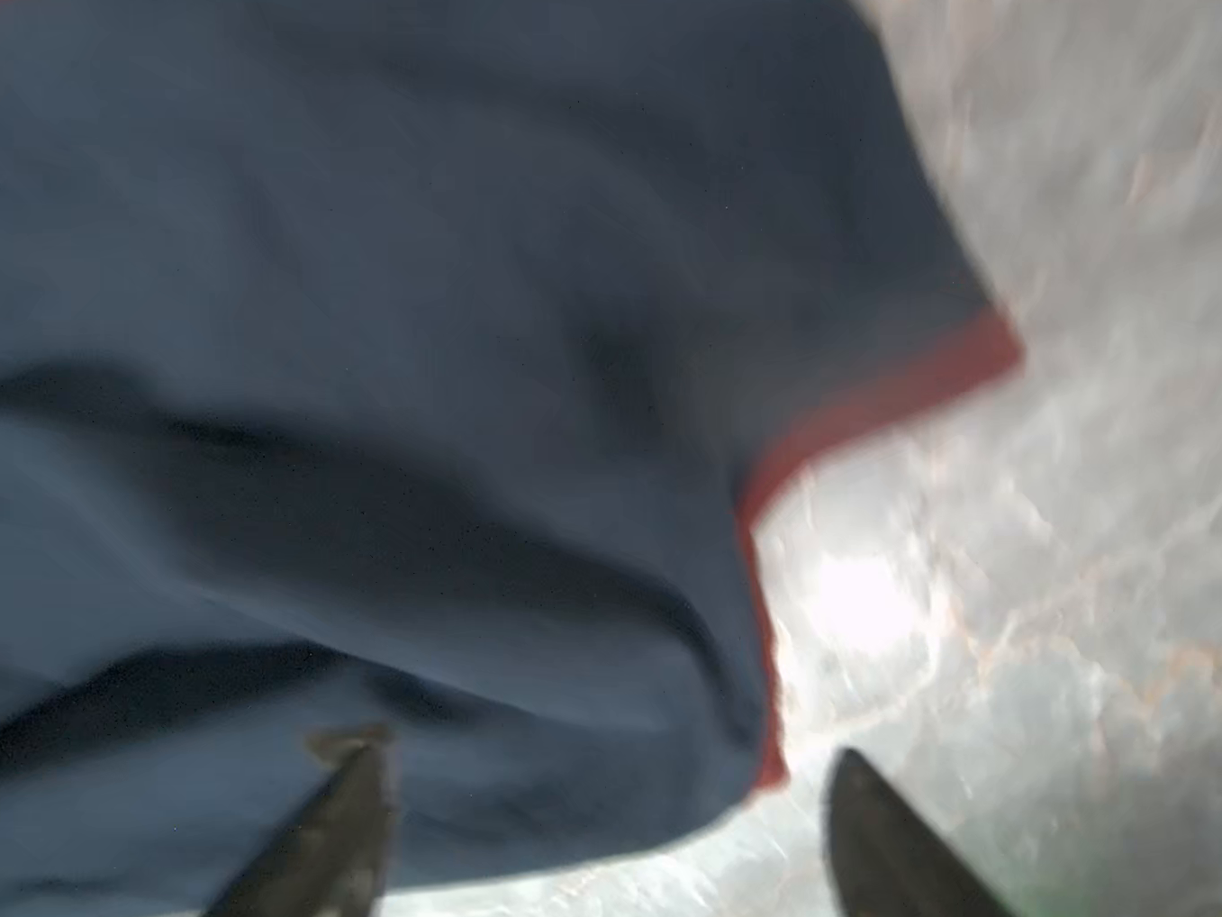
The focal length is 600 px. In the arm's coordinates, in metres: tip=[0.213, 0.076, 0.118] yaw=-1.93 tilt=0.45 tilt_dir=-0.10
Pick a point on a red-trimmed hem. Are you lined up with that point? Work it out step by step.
Red-trimmed hem: pixel (773, 770)
Where the gripper would land: (642, 583)
Error right in the image ≈ 0.043 m
Error up in the image ≈ -0.058 m
Image right, in the arm's axes = (cos(yaw), sin(yaw)) = (cos(-1.93), sin(-1.93)) = (-0.352, -0.936)
Image up, in the arm's axes = (-sin(yaw), cos(yaw)) = (0.936, -0.352)
Move = error right × image right + error up × image up = 0.043 × (-0.352, -0.936) + (-0.058) × (0.936, -0.352) = (-0.069, -0.020) m
New position = tip + move = (0.213, 0.076) + (-0.069, -0.020) = (0.144, 0.056) m
Length of the move = √((-0.069)² + (-0.020)²) = 0.072 m
Lined up (within 0.02 m)? 0.072 ≥ 0.02, so no
